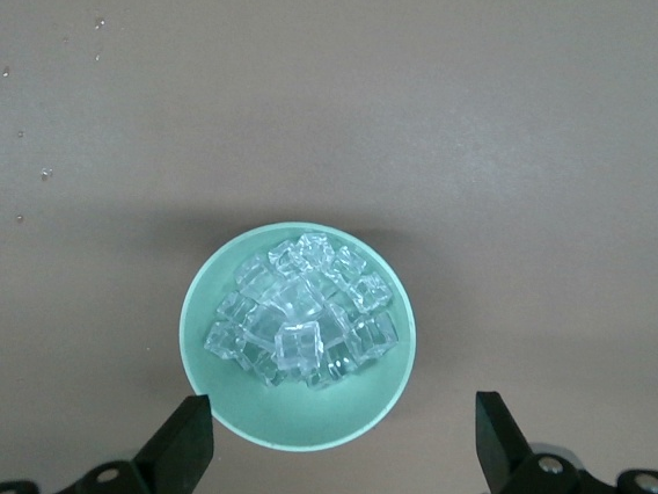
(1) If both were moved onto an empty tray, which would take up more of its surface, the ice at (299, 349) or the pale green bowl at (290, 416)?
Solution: The pale green bowl
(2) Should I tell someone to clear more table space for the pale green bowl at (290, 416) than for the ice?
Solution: Yes
